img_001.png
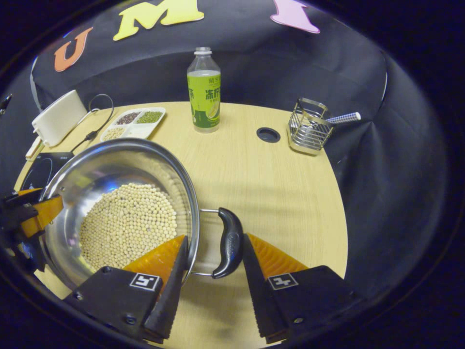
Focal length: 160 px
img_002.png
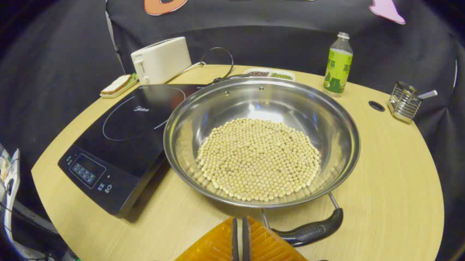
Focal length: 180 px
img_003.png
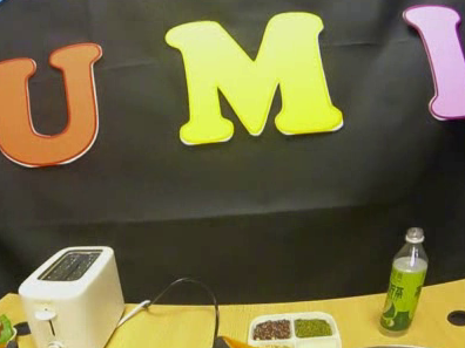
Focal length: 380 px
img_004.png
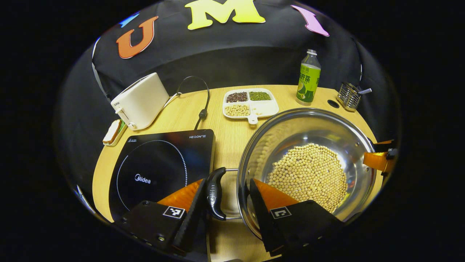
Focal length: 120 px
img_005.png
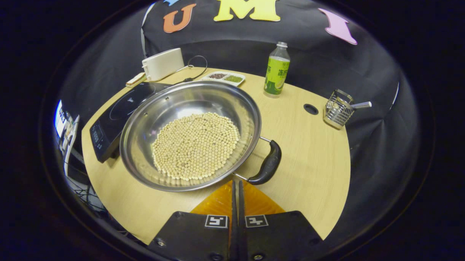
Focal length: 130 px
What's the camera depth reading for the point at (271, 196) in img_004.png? From where the picture was taken, the point at (271, 196) in img_004.png is about 92 millimeters away.
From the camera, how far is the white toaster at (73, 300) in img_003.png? The range from the camera to the white toaster at (73, 300) in img_003.png is 478 millimeters.
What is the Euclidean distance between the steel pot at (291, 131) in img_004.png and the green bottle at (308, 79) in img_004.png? Measured point to point, the steel pot at (291, 131) in img_004.png and the green bottle at (308, 79) in img_004.png are 187 millimeters apart.
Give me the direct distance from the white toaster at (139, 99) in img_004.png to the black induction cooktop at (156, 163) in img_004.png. Between the white toaster at (139, 99) in img_004.png and the black induction cooktop at (156, 163) in img_004.png, the distance is 249 millimeters.
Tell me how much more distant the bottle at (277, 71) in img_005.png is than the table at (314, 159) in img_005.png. From the camera, the bottle at (277, 71) in img_005.png is more distant than the table at (314, 159) in img_005.png by 74 millimeters.
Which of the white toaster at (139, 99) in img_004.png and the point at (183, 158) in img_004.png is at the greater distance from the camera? For the white toaster at (139, 99) in img_004.png versus the point at (183, 158) in img_004.png, the deeper object is the white toaster at (139, 99) in img_004.png.
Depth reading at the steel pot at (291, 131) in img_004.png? The steel pot at (291, 131) in img_004.png has a depth from the camera of 189 millimeters.
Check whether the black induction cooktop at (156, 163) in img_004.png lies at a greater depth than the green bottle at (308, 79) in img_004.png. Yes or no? no
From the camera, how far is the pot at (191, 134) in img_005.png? The distance from the camera to the pot at (191, 134) in img_005.png is 248 millimeters.
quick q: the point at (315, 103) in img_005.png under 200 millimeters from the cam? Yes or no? no
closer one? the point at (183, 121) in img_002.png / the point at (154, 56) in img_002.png Of the point at (183, 121) in img_002.png and the point at (154, 56) in img_002.png, the lower depth value goes to the point at (183, 121) in img_002.png.
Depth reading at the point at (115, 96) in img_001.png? The point at (115, 96) in img_001.png lies at roughly 446 millimeters from the camera.
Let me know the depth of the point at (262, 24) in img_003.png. Relative to the camera, the point at (262, 24) in img_003.png sits at a depth of 719 millimeters.
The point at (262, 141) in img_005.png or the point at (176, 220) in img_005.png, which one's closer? Measured from the camera, the closer of the point at (176, 220) in img_005.png and the point at (262, 141) in img_005.png is the point at (176, 220) in img_005.png.
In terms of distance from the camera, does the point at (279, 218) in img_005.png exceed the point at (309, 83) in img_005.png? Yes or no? no
